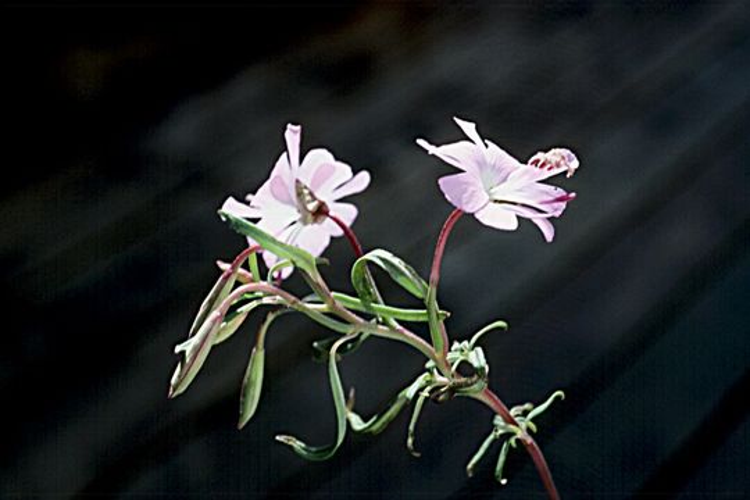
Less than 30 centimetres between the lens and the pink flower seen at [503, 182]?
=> yes
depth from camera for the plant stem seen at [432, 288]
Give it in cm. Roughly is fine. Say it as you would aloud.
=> twenty-three centimetres
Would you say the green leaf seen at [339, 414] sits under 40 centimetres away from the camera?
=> yes
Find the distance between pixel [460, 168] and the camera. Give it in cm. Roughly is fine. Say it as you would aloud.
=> twenty-three centimetres
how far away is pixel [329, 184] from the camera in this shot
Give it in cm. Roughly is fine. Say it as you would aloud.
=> twenty-four centimetres
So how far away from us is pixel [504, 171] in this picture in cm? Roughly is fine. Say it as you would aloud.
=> twenty-three centimetres
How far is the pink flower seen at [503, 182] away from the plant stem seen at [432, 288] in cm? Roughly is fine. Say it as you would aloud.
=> two centimetres
